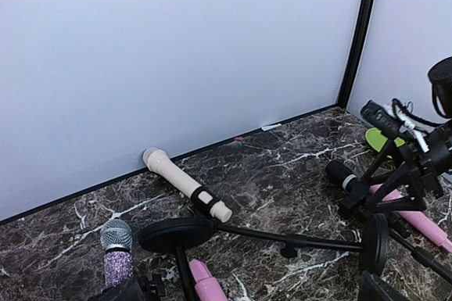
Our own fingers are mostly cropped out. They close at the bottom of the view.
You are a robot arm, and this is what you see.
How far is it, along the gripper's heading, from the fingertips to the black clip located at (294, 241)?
Approximately 9.6 in
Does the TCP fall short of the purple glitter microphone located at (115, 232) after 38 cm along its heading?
No
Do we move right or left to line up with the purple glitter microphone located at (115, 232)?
Left
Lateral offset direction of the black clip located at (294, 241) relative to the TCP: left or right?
Right
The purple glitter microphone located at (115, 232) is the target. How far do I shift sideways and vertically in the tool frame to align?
Left 7.2 in; down 5.8 in
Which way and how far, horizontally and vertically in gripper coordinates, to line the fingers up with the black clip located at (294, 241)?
Right 2.9 in; down 7.8 in
